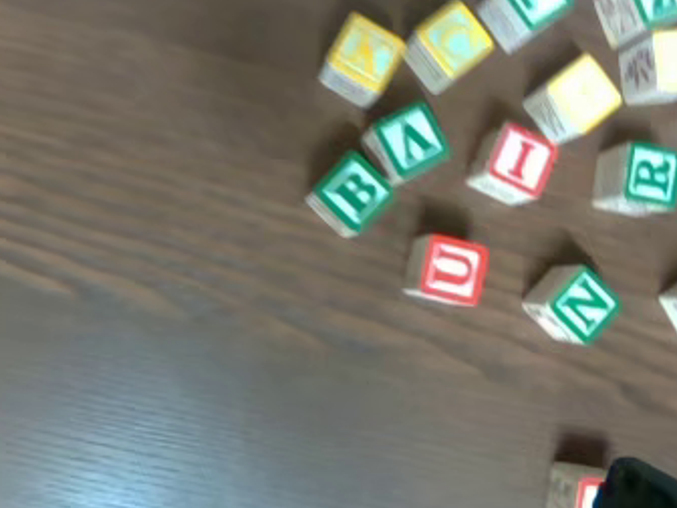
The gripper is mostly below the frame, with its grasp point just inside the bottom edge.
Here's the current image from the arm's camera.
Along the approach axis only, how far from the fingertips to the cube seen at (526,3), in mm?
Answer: 288mm ahead.
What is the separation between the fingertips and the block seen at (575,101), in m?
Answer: The block seen at (575,101) is 0.309m away.
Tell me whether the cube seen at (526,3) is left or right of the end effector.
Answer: Hmm, right.
